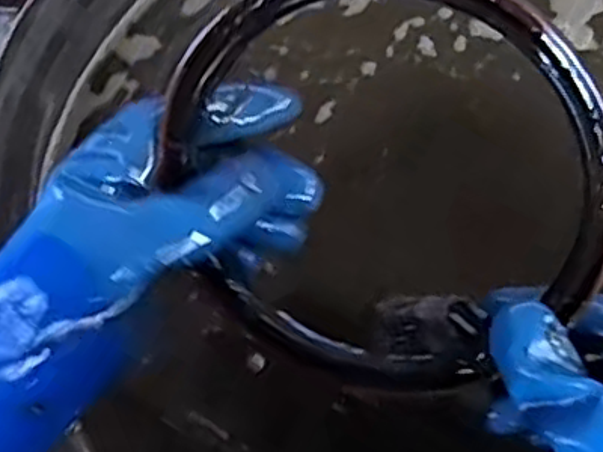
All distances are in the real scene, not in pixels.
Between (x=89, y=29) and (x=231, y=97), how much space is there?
0.253 m

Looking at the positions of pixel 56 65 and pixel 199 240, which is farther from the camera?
pixel 56 65

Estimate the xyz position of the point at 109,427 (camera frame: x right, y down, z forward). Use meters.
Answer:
(-0.111, 0.117, 0.520)

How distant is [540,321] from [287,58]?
1.013ft

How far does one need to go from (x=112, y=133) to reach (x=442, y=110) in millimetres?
262

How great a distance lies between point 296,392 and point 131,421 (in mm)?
97

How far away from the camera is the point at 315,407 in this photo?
0.505 m

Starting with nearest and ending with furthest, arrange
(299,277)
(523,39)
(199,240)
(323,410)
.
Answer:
(523,39)
(199,240)
(323,410)
(299,277)

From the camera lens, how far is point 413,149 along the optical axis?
571mm

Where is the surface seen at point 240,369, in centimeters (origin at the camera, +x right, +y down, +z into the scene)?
(-3.5, 8.5, 51.9)

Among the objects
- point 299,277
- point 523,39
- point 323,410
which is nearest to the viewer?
point 523,39

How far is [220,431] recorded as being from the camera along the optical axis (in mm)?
507

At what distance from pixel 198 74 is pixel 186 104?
0.047ft

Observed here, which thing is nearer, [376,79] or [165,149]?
[165,149]

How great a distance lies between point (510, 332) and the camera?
36.5 cm

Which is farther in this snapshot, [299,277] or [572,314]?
[299,277]

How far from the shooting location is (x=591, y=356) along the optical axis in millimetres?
352

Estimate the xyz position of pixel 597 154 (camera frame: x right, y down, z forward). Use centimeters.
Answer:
(11.8, -2.9, 33.9)

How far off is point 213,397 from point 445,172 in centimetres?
20.6

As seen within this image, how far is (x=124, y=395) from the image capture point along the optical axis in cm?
52.2

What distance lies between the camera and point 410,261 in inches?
22.32

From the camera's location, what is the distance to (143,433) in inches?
20.35

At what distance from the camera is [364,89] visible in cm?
59.1
